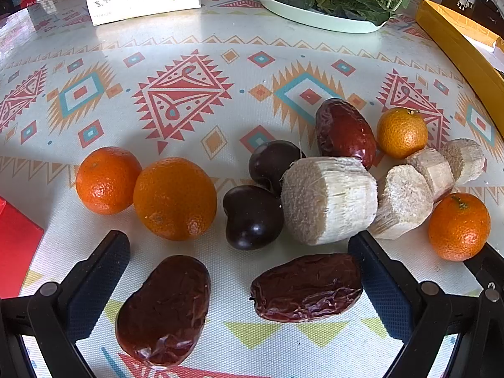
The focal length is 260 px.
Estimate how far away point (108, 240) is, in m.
0.094
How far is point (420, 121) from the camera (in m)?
0.122
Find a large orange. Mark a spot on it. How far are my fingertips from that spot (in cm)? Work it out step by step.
Where the fingertips would meet: pixel (239, 224), depth ≈ 13.1 cm
Large orange: pixel (173, 195), depth ≈ 9.3 cm
Ahead = object depth - fingertip depth = 9.3 - 13.1 = -3.8 cm
Right of the fingertips ≈ -2.4 cm
Down from the fingertips ≈ -2.1 cm
Distance = √(ahead² + right² + down²) = √((-3.8)² + (-2.4)² + (-2.1)²) = 5.0 cm
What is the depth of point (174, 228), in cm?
9.5
